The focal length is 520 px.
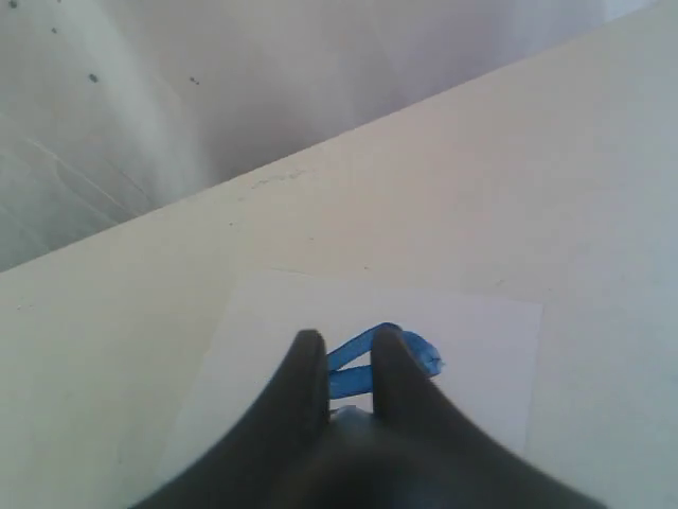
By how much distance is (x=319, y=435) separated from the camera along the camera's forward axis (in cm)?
9.7

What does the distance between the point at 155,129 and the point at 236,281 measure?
27.4 cm

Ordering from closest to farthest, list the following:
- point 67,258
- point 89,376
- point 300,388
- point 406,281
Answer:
1. point 300,388
2. point 406,281
3. point 89,376
4. point 67,258

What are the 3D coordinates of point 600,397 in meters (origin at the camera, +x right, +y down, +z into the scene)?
(0.180, 0.113, 0.362)

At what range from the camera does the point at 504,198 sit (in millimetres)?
482

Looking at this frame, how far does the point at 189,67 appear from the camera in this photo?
0.627m

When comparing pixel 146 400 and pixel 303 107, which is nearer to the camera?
pixel 146 400

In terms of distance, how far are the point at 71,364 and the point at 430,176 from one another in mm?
446

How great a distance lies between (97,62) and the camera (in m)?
0.620

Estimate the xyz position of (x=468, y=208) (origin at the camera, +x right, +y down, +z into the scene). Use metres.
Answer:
(0.123, -0.023, 0.492)

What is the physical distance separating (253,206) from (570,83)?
0.364 meters

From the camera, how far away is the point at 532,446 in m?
0.362

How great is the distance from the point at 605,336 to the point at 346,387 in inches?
7.98

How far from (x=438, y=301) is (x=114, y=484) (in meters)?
0.336

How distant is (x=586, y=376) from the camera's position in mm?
373

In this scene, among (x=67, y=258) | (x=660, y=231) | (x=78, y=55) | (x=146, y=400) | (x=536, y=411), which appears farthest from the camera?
(x=67, y=258)

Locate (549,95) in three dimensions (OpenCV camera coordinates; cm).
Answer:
(21.3, -13.7, 53.0)

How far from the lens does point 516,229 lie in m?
0.460

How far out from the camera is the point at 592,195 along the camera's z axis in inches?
17.70

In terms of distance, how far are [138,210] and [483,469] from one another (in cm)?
84.2

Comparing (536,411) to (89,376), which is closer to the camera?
(536,411)

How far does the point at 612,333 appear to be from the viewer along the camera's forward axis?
1.252 feet

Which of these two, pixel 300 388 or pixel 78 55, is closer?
pixel 300 388
